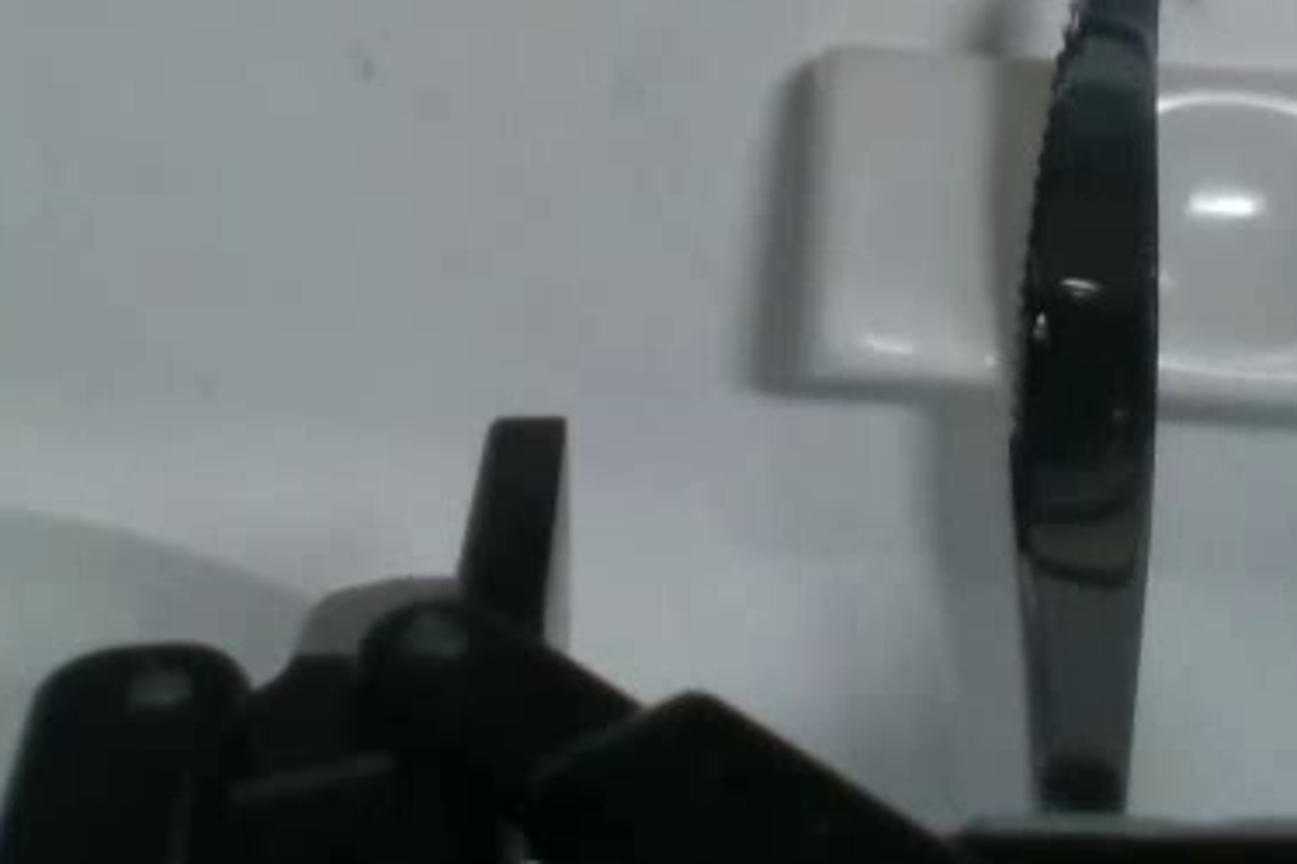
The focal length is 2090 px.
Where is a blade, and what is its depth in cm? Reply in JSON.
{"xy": [1087, 397], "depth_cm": 24.2}
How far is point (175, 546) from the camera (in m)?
0.235
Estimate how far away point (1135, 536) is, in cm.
24.7
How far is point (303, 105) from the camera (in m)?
0.261
